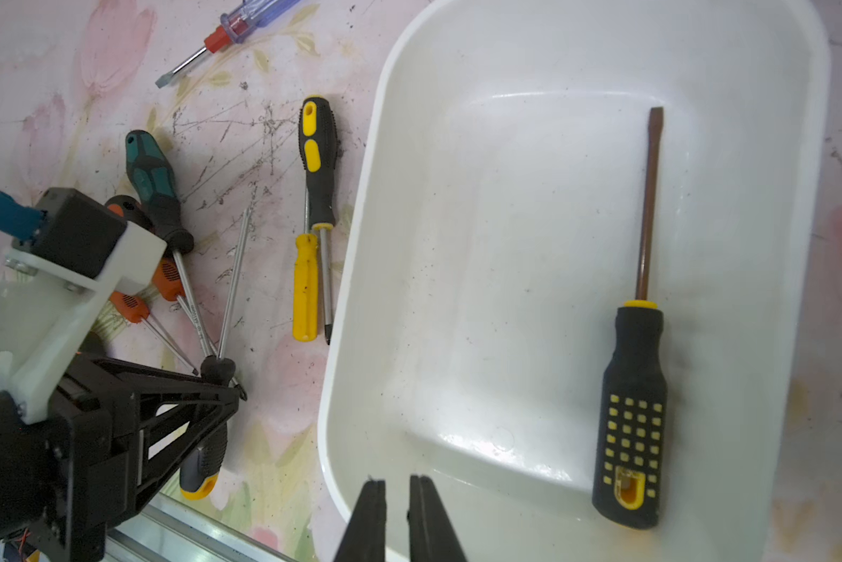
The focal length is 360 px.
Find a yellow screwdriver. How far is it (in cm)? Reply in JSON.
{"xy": [305, 291], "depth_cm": 24.1}
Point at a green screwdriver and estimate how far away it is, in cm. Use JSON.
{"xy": [150, 178], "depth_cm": 28.9}
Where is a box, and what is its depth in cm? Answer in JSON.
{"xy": [505, 301], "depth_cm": 20.8}
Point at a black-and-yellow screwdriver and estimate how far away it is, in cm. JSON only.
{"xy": [319, 168], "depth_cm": 24.3}
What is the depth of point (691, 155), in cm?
18.0
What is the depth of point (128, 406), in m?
0.163
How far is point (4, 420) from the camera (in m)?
0.150
